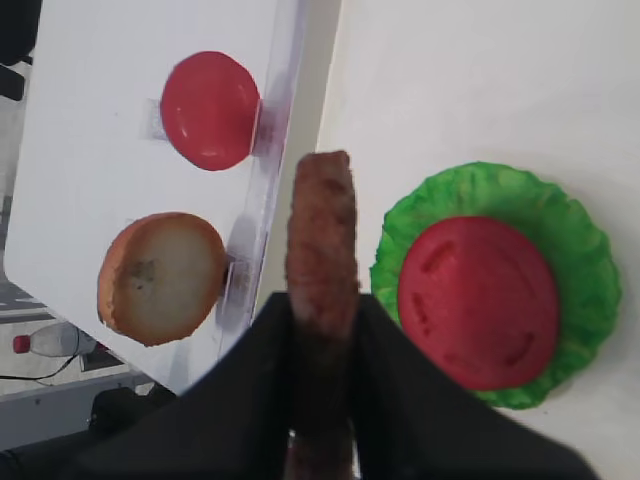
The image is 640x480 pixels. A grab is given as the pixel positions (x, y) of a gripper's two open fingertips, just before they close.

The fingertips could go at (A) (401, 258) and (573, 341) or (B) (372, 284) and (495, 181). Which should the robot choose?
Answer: A

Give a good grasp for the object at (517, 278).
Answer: [[396, 270], [575, 329]]

